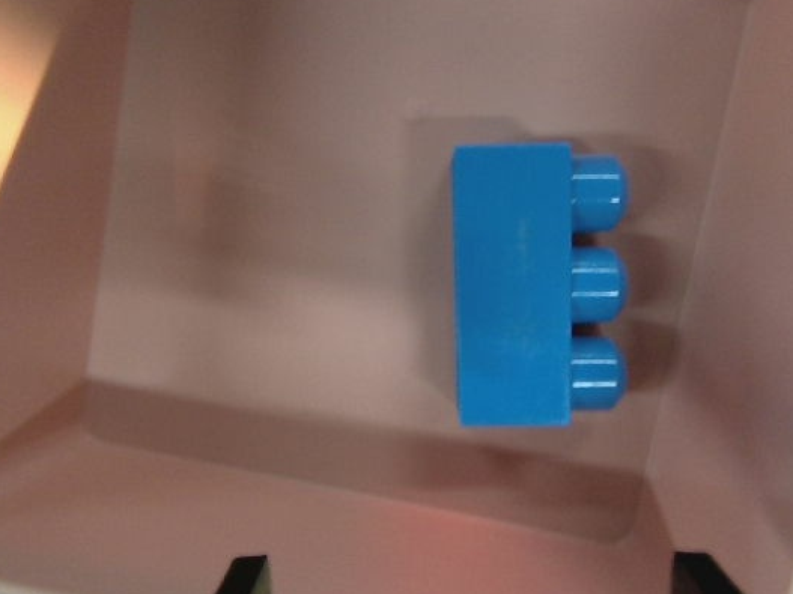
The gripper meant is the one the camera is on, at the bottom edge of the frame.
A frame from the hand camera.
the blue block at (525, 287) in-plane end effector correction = right 0.9 in and up 2.3 in
